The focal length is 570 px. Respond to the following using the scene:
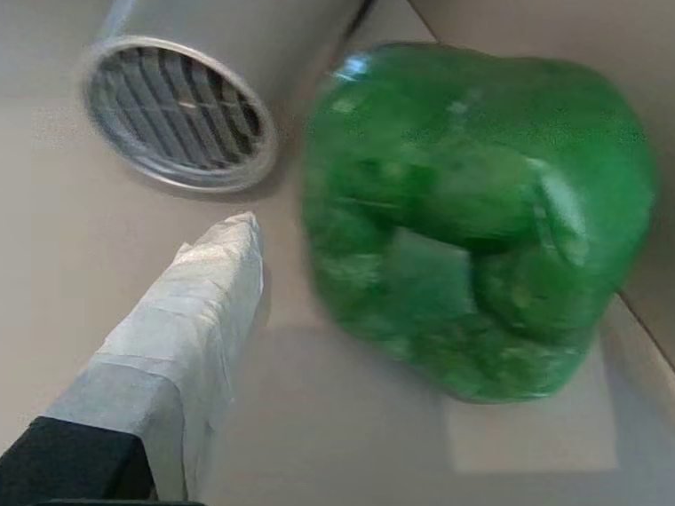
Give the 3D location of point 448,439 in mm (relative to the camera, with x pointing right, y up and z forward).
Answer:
(27, -44, 133)

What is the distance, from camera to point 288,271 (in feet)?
0.54

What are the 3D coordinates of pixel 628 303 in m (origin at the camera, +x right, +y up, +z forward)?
(0.084, -0.015, 0.154)

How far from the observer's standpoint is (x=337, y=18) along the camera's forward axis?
0.18 metres

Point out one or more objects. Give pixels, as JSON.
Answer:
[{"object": "hair dryer", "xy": [216, 62]}, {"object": "green bell pepper", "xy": [473, 212]}]

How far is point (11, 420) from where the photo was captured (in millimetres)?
147

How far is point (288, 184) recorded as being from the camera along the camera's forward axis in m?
0.18

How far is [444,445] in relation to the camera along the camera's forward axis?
5.20 inches

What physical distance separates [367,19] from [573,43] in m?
0.11

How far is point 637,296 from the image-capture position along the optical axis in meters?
0.15

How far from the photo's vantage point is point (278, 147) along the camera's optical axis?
6.26 inches

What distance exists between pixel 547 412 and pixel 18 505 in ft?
0.36

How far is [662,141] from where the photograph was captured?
13.0 cm
